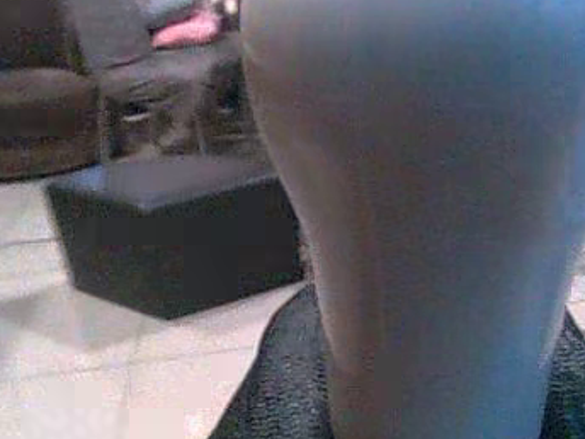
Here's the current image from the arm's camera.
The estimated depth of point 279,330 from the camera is 7.7 centimeters.
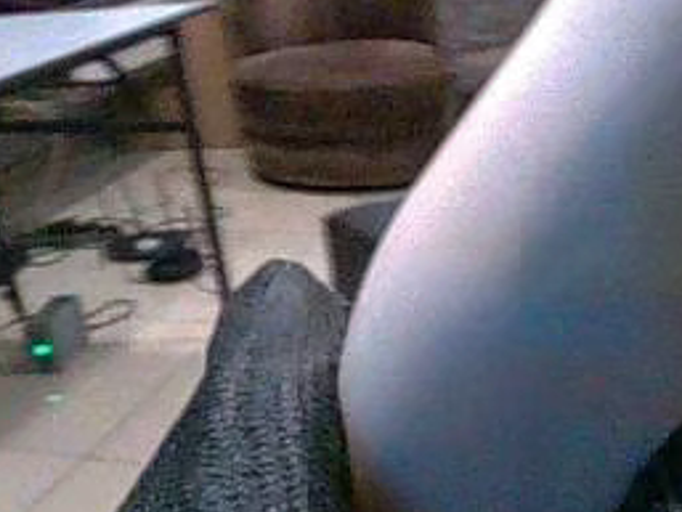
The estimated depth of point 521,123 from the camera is 6.7 centimeters.
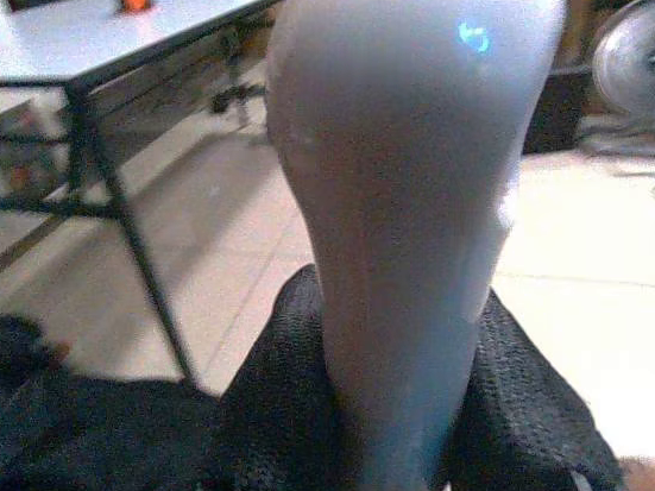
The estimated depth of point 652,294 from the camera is 101.3 centimeters.
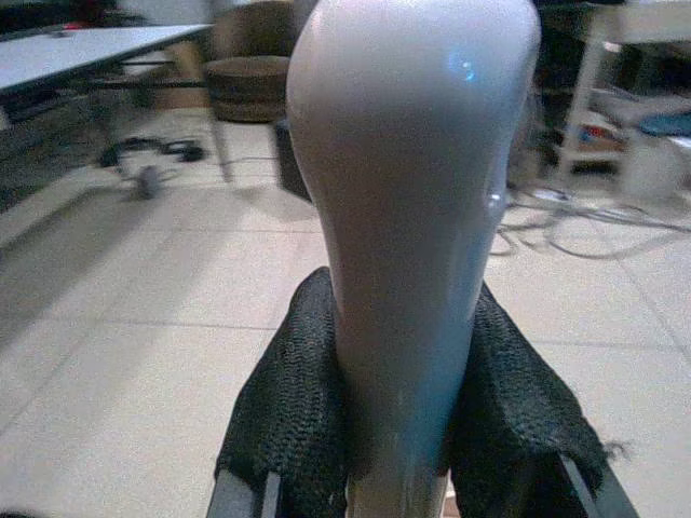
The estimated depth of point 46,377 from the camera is 103.1 centimeters.
